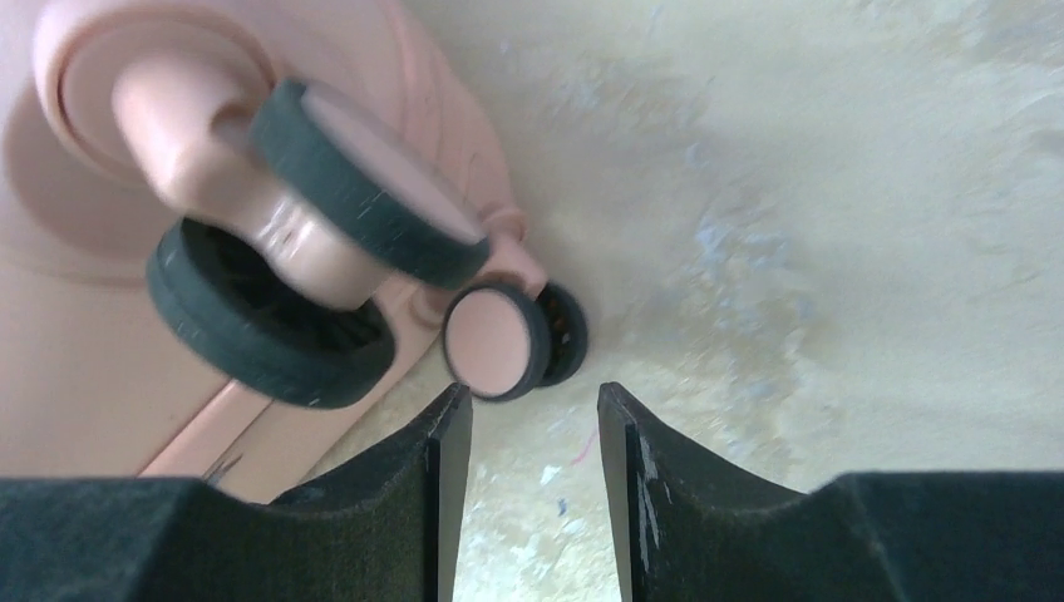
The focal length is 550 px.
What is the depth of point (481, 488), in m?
0.286
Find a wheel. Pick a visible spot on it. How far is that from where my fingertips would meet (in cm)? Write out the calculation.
Where the fingertips would meet: at (535, 405), depth ≈ 14.8 cm
Wheel: at (308, 351), depth ≈ 10.8 cm
Forward = object depth - fingertip depth = 10.8 - 14.8 = -4.0 cm
Right of the fingertips ≈ -4.4 cm
Down from the fingertips ≈ -1.8 cm
Distance = √(forward² + right² + down²) = √((-4.0)² + (-4.4)² + (-1.8)²) = 6.2 cm
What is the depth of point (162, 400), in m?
0.173
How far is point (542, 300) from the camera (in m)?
0.252
